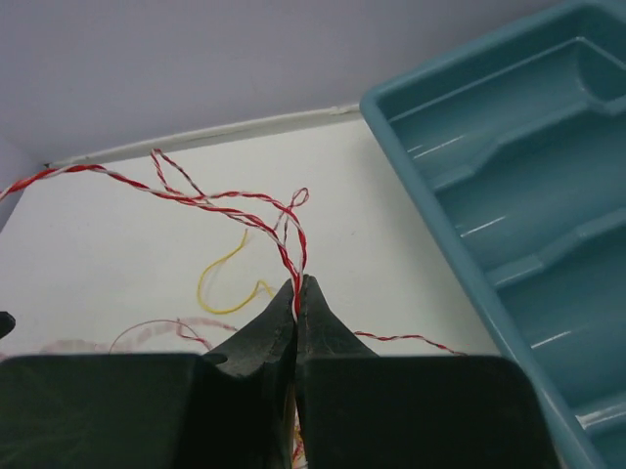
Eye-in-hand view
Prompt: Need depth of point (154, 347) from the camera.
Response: 0.466m

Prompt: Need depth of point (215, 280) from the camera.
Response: 0.491m

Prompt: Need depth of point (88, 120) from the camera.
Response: 0.671m

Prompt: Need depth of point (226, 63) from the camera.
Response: 0.550m

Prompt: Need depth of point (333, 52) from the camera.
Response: 0.523m

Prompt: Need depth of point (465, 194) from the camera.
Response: 0.407m

